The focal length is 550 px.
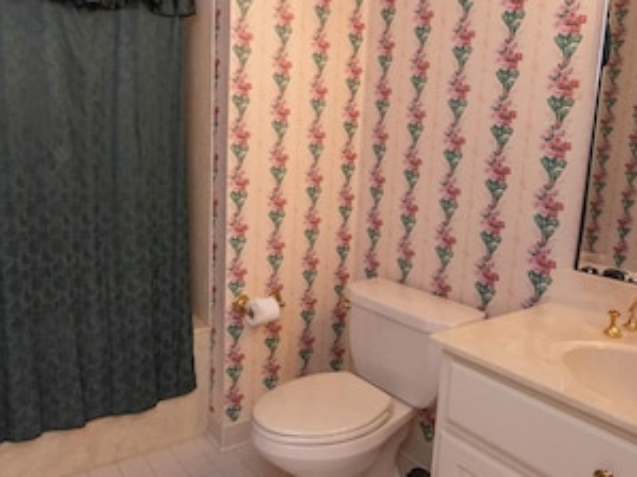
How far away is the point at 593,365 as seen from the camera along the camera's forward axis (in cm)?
143

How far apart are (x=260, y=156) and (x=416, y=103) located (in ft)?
1.93

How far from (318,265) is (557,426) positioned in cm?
121

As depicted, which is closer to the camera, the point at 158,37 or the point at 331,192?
the point at 158,37

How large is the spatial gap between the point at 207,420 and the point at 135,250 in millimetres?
803

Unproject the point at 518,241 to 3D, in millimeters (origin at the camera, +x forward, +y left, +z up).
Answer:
(1787, -584, -3)

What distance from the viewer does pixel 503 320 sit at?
1.55 metres

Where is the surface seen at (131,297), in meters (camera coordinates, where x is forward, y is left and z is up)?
(1.94, 0.71, -0.21)

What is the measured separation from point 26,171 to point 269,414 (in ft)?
3.64

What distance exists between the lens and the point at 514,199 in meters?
1.78

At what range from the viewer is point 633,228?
5.16ft

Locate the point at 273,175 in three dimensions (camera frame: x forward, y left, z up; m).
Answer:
(2.05, 0.19, 0.24)

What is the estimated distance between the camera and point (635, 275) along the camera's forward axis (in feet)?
5.13

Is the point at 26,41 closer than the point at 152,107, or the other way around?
the point at 26,41

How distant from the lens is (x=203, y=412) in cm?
224

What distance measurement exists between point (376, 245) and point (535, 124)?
772 mm

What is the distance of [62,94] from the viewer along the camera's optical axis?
5.53 ft

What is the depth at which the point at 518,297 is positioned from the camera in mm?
1808

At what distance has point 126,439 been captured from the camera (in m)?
2.06

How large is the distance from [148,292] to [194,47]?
3.13ft

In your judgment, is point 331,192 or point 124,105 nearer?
point 124,105
